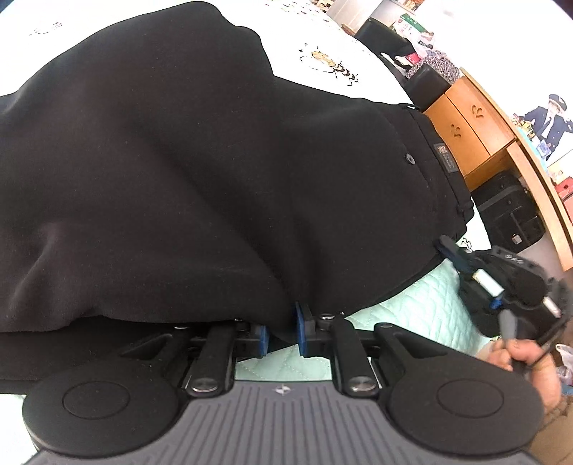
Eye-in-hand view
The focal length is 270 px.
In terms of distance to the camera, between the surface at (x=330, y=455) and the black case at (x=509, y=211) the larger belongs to the black case at (x=509, y=211).
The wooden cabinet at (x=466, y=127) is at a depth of 86.2 cm.
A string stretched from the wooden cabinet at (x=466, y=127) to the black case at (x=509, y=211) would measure 40.6 cm.
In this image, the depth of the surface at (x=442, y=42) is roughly 125.7 cm.
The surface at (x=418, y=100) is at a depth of 101.1 cm.
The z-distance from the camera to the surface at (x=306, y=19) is 49.0 cm.
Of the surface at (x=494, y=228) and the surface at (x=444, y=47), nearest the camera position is the surface at (x=494, y=228).
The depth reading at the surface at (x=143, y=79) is 9.1 cm.
